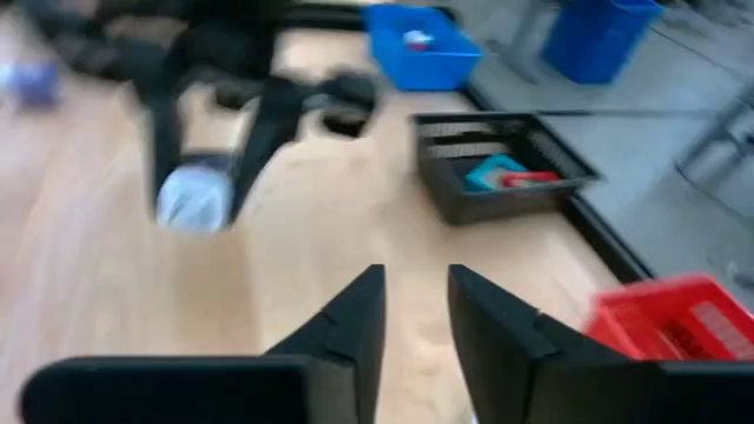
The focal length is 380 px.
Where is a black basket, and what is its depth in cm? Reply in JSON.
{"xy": [464, 137], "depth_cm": 38.6}
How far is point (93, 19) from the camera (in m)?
0.185
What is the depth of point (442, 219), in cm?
34.0
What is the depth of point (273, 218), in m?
0.306
